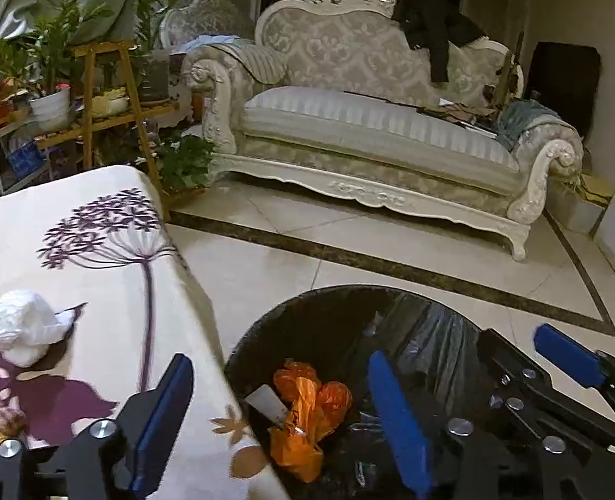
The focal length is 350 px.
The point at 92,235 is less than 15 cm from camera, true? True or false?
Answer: False.
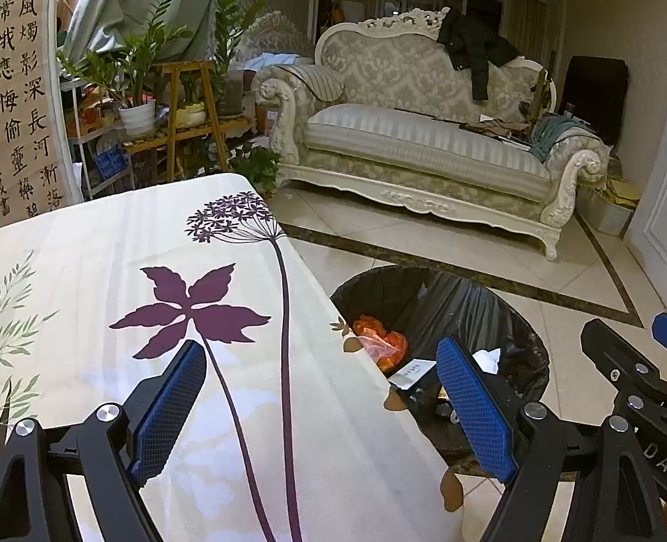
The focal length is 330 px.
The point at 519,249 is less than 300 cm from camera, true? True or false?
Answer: True.
